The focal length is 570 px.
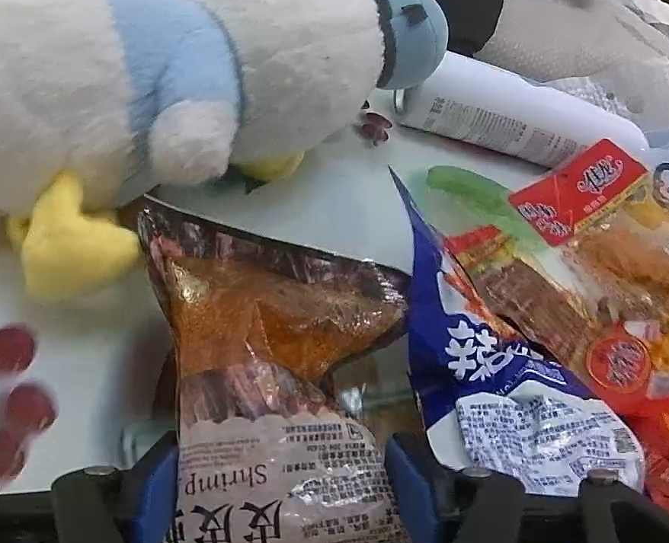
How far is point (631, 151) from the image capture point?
36.1 cm

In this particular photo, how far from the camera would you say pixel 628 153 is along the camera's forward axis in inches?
14.18

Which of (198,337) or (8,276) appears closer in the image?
(198,337)

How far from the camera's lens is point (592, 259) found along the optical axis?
319 millimetres

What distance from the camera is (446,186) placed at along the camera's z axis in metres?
0.339

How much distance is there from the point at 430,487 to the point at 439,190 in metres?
0.251

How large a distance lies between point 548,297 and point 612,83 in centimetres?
29.2

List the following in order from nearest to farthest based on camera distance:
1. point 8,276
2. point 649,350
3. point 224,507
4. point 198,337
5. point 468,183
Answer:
point 224,507 → point 198,337 → point 8,276 → point 649,350 → point 468,183

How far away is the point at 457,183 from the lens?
0.345 metres

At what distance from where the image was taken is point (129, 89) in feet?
0.549

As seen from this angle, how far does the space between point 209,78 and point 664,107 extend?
420 millimetres

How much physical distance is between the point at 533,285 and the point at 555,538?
0.211m

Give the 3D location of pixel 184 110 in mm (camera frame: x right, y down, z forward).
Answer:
(-48, -53, 175)

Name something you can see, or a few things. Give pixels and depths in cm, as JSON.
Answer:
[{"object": "blue bag", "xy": [481, 368], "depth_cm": 18.4}, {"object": "shrimp packet", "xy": [268, 368], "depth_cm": 14.9}, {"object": "plush bird", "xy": [108, 86], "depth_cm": 16.2}]

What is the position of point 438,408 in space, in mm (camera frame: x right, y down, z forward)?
(33, 43, 175)

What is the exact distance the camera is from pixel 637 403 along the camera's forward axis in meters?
0.233

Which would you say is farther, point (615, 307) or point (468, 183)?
point (468, 183)

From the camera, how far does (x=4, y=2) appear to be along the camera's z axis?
145 millimetres
